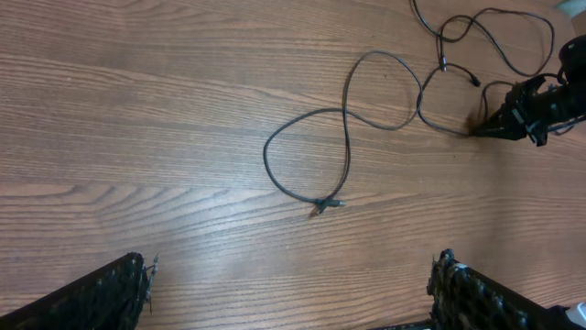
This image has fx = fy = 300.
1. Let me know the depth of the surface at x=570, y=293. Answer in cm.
About 59.6 centimeters.
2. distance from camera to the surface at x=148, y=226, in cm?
About 37.4 centimeters.
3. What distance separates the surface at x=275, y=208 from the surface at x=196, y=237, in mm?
About 115 millimeters.
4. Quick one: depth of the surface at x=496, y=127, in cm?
About 54.3 centimeters.
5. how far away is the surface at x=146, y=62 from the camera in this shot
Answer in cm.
About 41.9 centimeters.
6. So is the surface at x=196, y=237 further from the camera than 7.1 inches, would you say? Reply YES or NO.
YES.
